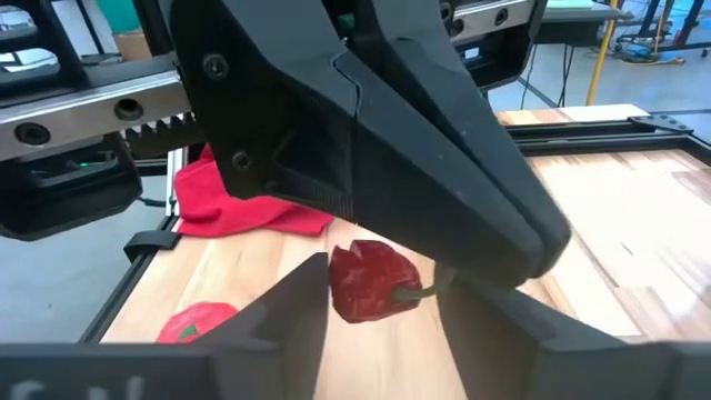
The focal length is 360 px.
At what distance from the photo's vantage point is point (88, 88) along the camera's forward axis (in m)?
0.087

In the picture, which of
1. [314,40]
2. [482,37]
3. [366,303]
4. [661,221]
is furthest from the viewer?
[661,221]

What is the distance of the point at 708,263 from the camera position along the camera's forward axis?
1.151ft

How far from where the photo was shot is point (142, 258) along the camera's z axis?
41.0 centimetres

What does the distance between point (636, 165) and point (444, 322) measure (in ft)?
1.844

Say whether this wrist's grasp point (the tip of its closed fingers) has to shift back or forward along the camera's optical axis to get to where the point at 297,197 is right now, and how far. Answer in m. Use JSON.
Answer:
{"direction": "back", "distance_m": 0.025}

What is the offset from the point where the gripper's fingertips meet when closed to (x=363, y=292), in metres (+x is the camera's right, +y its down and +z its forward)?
(-0.007, 0.006, -0.011)

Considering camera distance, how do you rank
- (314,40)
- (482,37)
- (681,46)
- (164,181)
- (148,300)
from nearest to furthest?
(314,40) → (482,37) → (148,300) → (164,181) → (681,46)

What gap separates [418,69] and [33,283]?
2.078 meters

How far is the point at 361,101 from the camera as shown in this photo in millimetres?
65

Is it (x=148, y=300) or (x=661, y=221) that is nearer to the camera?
(x=148, y=300)

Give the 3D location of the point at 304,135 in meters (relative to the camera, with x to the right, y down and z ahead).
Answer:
(-0.010, -0.014, 0.074)

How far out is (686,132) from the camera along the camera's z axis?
0.538 meters

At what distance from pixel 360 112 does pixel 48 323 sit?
181.9 cm

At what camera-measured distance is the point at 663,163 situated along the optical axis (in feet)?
1.651

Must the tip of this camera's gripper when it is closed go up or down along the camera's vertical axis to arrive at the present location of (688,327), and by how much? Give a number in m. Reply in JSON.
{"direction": "down", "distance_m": 0.086}

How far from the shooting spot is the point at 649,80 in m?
3.112

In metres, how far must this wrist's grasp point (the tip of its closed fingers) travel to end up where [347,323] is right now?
0.231

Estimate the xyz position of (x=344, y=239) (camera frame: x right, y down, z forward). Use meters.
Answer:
(-0.009, 0.043, 0.415)

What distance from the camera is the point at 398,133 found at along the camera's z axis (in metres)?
0.063

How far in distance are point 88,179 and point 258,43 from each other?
2.87 inches

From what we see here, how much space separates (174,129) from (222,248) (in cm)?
34.1

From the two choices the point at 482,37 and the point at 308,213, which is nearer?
the point at 482,37

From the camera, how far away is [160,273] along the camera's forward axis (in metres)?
0.388

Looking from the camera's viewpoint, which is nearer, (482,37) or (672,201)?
(482,37)

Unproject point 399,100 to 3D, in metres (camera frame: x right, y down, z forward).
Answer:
(0.009, -0.019, 0.067)

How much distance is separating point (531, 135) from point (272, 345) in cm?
60.7
